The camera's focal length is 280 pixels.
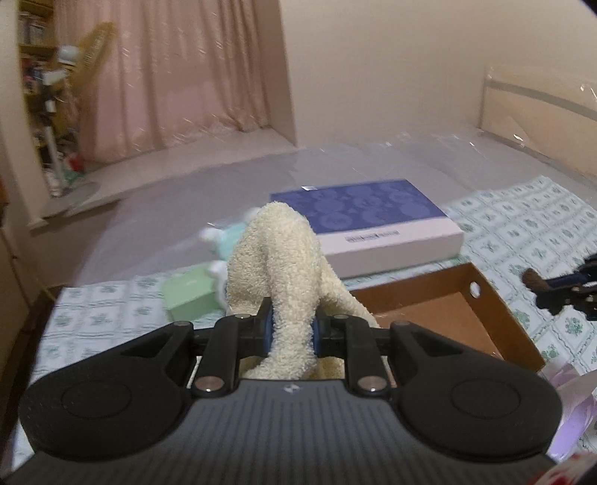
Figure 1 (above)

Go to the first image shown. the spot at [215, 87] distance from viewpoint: 1620 millimeters.
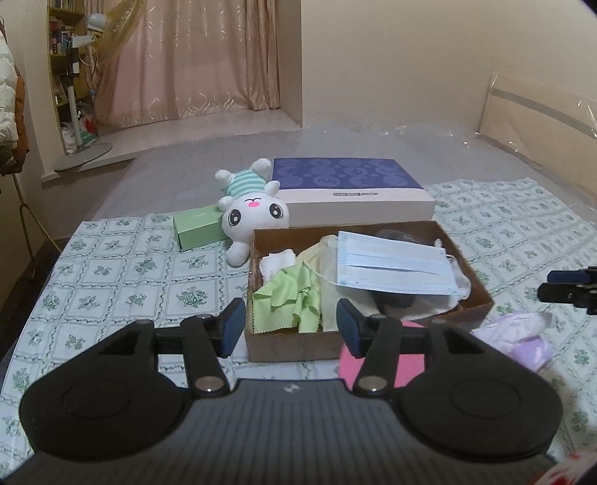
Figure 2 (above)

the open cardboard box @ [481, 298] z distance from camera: 328 millimeters.
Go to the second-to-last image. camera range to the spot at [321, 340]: 97 millimeters.
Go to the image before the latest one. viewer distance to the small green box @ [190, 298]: 415 millimeters.
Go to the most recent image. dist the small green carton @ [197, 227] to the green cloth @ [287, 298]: 252 millimeters.
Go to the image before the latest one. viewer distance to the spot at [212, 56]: 1499 millimeters.
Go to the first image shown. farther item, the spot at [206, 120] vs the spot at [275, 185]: The spot at [206, 120].
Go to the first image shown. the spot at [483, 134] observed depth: 1260 millimeters.
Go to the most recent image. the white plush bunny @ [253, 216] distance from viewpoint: 472 millimeters.
